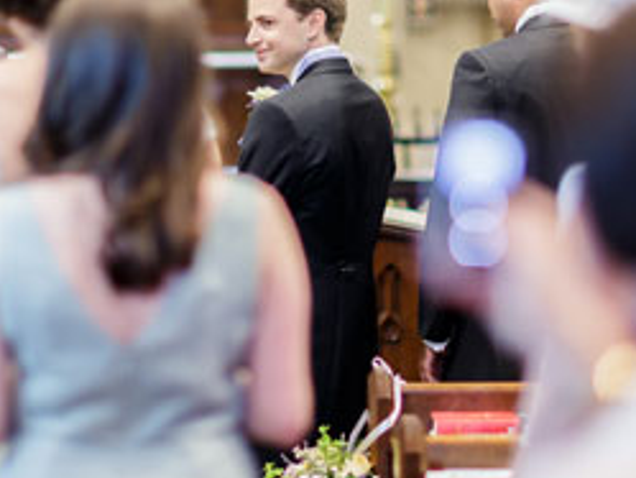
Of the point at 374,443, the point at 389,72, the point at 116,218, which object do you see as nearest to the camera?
the point at 116,218

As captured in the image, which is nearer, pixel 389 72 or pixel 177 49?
pixel 177 49

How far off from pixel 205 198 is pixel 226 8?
8976 mm

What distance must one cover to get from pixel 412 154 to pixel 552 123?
24.4 ft

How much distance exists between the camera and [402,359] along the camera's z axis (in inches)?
245

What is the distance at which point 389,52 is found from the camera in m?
10.4

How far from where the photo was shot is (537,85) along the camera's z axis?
4392 mm

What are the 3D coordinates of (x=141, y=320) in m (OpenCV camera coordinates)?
(-0.20, 0.09, 2.26)

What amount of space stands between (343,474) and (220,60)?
20.2ft

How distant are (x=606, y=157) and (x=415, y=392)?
100 inches

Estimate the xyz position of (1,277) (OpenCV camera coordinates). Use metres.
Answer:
(-0.36, 0.04, 2.23)

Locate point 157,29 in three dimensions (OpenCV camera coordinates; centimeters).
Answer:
(-19, -24, 224)

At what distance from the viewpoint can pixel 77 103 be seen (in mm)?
2250

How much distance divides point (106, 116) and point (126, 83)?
0.15ft

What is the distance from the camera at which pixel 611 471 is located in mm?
1218

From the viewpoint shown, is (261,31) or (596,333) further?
(261,31)

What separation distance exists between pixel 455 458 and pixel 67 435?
117 centimetres

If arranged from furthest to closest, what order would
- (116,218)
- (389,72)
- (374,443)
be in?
(389,72), (374,443), (116,218)

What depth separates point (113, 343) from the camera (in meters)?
2.25

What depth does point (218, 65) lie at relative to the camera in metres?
10.2

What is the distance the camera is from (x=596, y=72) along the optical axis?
129 centimetres

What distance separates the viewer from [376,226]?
4.81 meters
